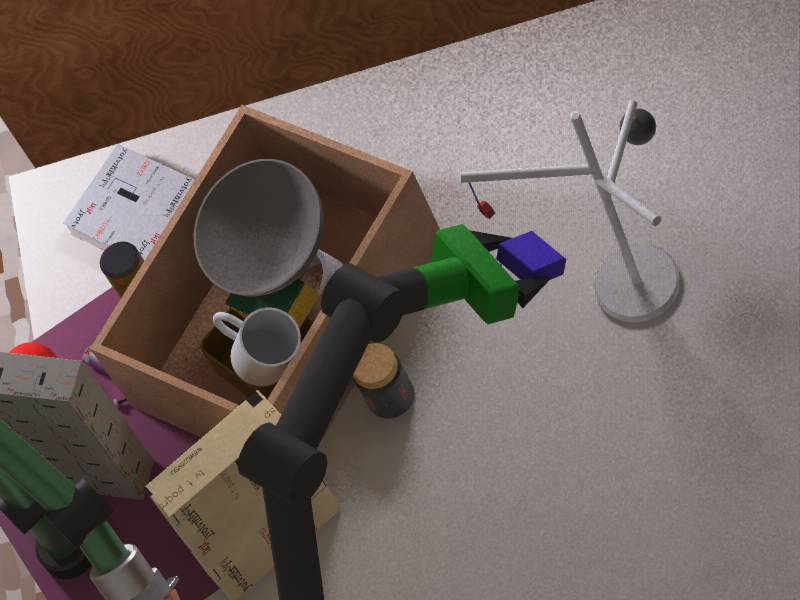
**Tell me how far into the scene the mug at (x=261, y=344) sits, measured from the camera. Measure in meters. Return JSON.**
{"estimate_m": 4.05}

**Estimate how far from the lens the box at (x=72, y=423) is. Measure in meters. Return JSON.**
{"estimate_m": 3.93}

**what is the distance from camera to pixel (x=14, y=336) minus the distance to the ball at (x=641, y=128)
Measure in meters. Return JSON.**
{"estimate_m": 1.13}

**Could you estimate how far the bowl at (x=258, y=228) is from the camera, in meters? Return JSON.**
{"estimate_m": 4.11}

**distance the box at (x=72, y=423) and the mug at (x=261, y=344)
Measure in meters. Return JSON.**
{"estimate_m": 0.27}

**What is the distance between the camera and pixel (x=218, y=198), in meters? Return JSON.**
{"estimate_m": 4.11}

